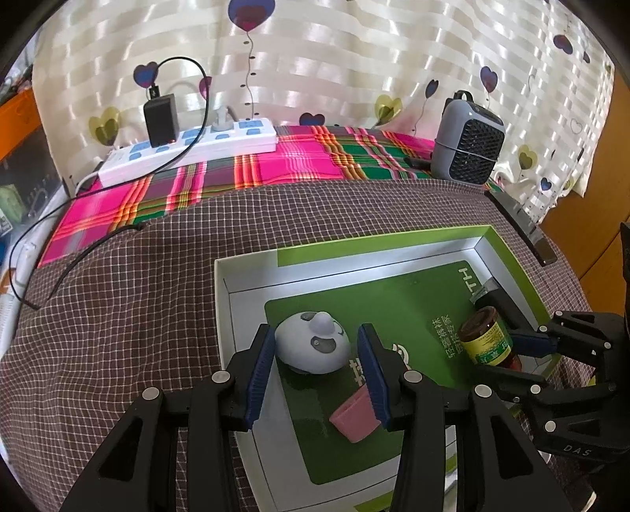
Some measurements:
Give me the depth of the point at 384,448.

approximately 4.0 in

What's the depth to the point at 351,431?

approximately 3.8 in

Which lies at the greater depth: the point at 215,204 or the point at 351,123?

the point at 351,123

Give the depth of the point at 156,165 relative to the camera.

approximately 9.4 in

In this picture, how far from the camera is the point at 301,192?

approximately 8.9 in

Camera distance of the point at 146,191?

approximately 8.8 in

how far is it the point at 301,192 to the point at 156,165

approximately 7.7 in

